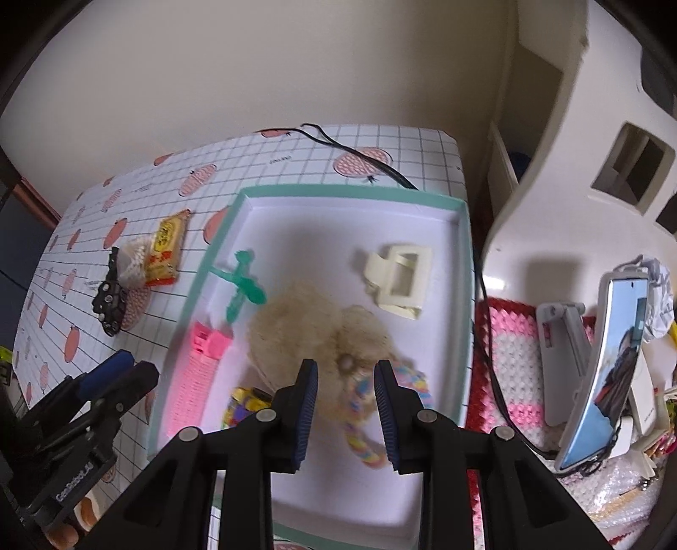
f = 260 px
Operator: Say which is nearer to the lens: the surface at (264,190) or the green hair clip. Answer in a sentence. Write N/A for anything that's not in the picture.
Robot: The green hair clip is closer to the camera.
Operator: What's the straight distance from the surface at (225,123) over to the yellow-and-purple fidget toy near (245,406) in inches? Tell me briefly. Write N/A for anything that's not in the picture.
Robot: About 20.9in.
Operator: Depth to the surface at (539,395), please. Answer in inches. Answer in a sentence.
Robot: The camera is 6.6in from the surface at (539,395).
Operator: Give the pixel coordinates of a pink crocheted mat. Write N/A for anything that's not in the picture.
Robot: (512,351)
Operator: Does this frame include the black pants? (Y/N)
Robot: N
